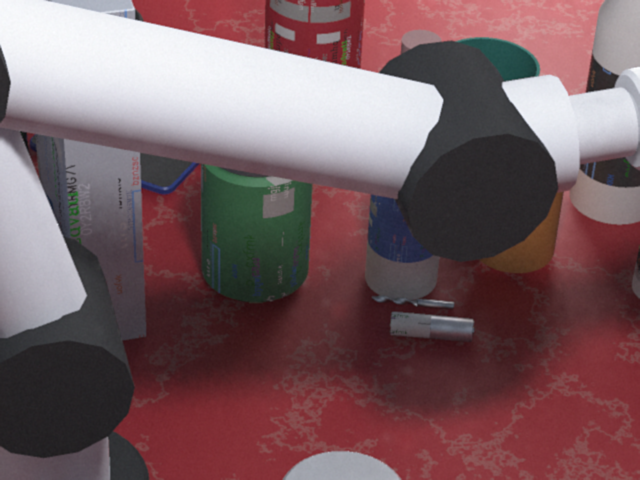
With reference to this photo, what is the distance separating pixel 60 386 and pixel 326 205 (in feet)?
1.590

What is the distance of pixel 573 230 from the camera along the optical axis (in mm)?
1484

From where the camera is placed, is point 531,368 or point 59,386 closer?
point 59,386

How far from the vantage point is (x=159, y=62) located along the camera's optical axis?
3.189ft

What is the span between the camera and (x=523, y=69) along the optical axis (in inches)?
60.46

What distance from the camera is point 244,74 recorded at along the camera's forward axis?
39.31 inches

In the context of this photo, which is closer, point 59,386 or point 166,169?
point 59,386

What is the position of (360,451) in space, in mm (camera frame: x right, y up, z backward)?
(30, -156, -1269)

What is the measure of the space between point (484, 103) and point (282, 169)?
0.135 metres

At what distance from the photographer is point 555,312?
1399 mm

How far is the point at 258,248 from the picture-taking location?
53.19 inches

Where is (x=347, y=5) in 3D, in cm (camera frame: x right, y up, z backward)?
(2.4, 20.2, -148.2)

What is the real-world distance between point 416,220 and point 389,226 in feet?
0.974

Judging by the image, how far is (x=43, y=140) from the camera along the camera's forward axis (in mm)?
1376

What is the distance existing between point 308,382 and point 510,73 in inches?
15.31

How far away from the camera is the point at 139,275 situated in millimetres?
1316

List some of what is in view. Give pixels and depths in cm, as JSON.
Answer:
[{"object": "battery", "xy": [431, 326], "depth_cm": 135.6}]
